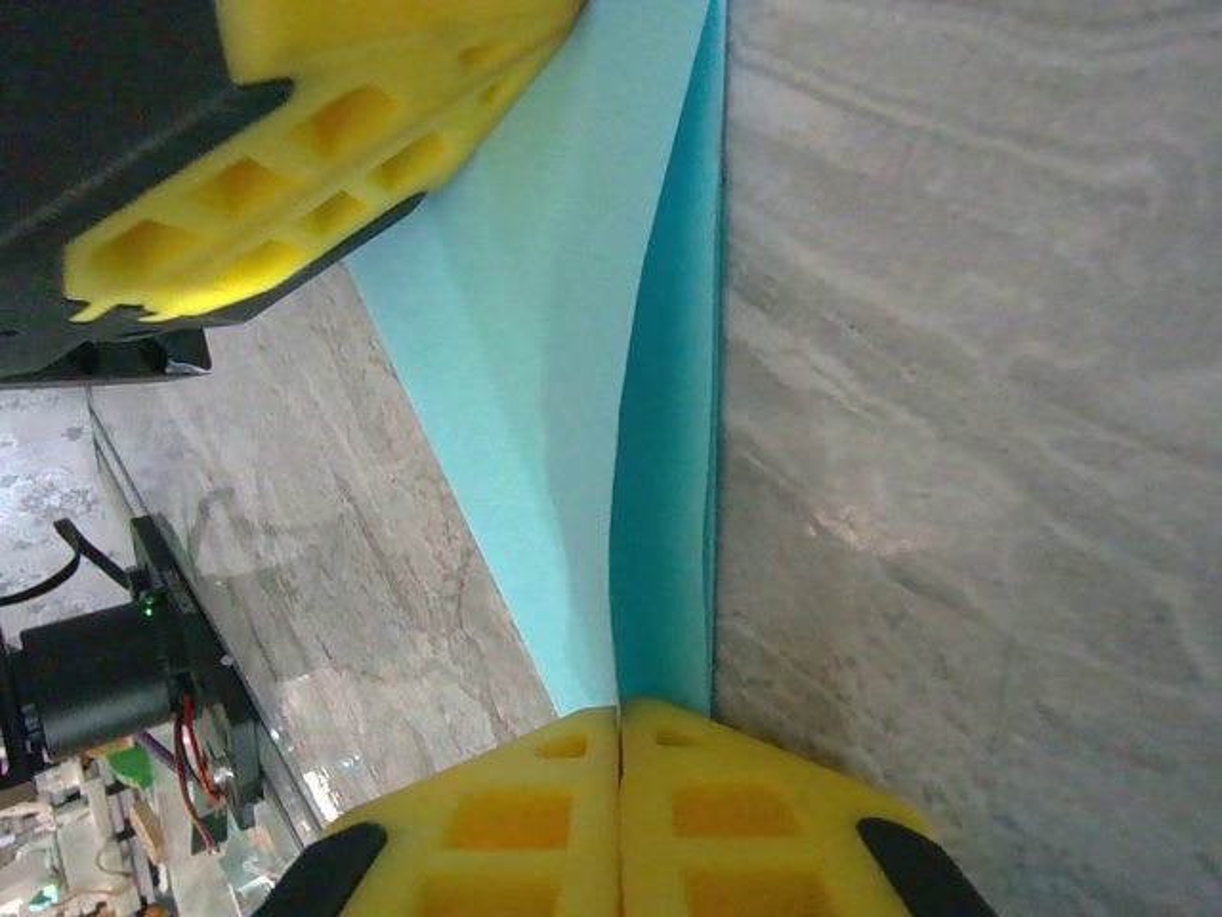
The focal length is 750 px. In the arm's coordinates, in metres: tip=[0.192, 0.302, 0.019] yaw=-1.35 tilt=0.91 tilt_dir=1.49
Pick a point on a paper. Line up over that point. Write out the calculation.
Paper: at (556, 365)
Going straight down, the gripper lands at: (652, 727)
Gap right in the picture: about -0.015 m
Gap up in the picture: about 0.046 m
Picture right, in the arm's axes = (cos(yaw), sin(yaw)) = (cos(-1.35), sin(-1.35)) = (0.219, -0.976)
Picture up, in the arm's axes = (-sin(yaw), cos(yaw)) = (0.976, 0.219)
Move = gap right * picture right + gap up * picture up = -0.015 * (0.219, -0.976) + 0.046 * (0.976, 0.219) = (0.042, 0.025) m
Goal = tip + move = (0.192, 0.302) + (0.042, 0.025) = (0.234, 0.327) m
Distance to move = sqrt(0.042^2 + 0.025^2) = 0.049 m
Lined up before moving (within 0.02 m)? 0.049 >= 0.02, so no
